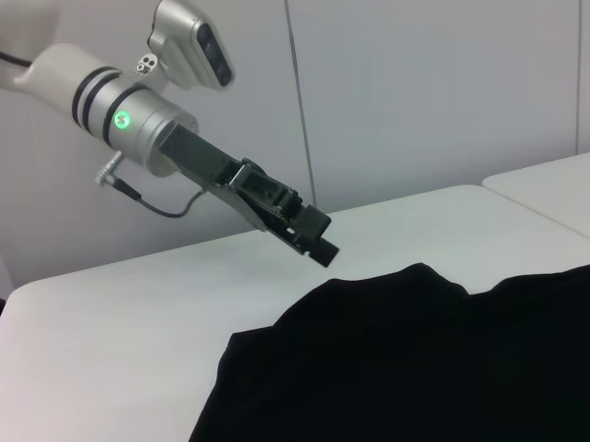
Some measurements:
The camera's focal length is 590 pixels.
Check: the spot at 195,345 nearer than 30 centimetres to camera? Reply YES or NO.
NO
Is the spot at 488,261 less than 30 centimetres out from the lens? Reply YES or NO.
NO
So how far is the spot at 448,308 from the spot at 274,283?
approx. 18.5 centimetres
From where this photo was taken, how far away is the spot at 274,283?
approx. 61.2 centimetres
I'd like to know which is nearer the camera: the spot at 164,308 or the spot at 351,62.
the spot at 164,308
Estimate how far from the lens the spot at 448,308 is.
approx. 50.6 centimetres
